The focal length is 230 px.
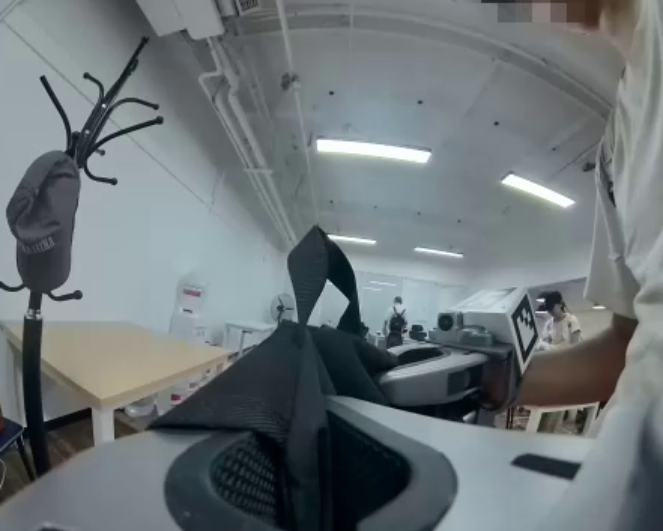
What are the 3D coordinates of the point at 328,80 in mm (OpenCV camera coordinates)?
(31, -2254, 2366)

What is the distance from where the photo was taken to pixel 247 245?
3.81 meters

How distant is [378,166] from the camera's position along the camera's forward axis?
12.586 ft

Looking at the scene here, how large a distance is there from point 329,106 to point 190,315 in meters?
3.19

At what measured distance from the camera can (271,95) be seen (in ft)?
7.94

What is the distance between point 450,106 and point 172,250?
12.296 feet

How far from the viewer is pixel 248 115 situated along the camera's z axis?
2204 millimetres

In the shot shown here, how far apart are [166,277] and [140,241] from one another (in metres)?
0.51

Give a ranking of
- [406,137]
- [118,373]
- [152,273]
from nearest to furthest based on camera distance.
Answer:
[118,373] → [152,273] → [406,137]

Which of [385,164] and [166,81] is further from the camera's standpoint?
[385,164]

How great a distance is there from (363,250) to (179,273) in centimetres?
489.9

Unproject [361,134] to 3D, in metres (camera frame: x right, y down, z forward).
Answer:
(0.485, -1.945, 3.169)

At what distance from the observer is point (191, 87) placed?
1727mm

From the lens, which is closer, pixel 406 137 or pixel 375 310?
pixel 406 137

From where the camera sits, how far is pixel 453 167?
3600 mm

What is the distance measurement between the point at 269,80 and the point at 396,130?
183.1 centimetres

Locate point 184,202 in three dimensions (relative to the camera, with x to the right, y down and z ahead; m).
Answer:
(-1.548, -0.702, 2.072)

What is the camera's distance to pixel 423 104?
256.3 cm

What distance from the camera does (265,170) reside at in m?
2.89

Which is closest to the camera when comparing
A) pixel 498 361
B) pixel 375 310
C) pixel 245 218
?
pixel 498 361

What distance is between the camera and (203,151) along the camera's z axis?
2.23 metres

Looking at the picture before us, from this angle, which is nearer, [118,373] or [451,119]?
[118,373]

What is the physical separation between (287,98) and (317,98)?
1.305 feet
